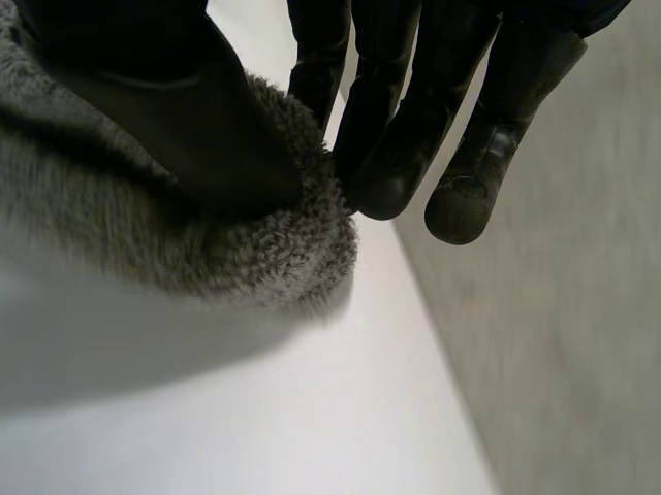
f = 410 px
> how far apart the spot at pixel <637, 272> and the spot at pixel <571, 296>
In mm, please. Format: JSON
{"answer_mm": 81}
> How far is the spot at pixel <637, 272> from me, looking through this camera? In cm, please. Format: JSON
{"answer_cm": 51.8}
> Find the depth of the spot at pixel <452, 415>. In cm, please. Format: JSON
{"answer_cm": 56.4}
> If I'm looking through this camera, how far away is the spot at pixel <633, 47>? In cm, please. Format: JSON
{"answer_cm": 52.8}
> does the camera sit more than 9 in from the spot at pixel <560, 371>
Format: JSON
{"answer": true}
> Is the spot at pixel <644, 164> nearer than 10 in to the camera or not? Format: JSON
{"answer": false}
